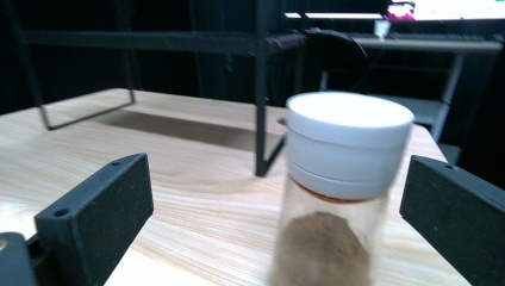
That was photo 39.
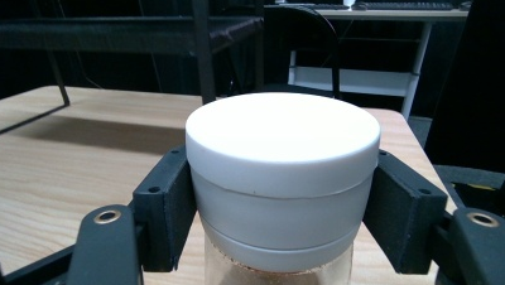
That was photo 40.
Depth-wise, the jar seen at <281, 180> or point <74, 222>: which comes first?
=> jar seen at <281, 180>
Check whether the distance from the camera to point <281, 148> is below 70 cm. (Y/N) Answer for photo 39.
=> Y
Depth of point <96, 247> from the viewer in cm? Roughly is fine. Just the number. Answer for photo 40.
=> 6
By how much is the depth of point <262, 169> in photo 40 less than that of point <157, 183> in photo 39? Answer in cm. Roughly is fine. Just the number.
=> 27
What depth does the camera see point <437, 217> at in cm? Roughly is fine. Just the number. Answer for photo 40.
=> 7
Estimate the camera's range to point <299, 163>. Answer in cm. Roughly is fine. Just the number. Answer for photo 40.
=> 6
